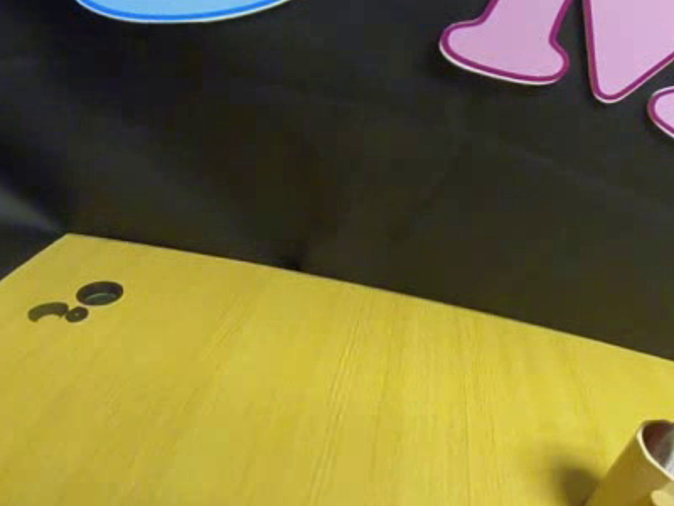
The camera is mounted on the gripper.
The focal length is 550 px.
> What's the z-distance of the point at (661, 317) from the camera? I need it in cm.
56.1cm or so.
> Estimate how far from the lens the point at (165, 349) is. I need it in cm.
It's about 48.6cm away.
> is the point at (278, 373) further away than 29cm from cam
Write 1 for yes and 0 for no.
1
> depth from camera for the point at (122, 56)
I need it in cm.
Close to 49.9cm.
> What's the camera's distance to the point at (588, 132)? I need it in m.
Roughly 0.477m.
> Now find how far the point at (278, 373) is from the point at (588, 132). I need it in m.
About 0.391m apart.
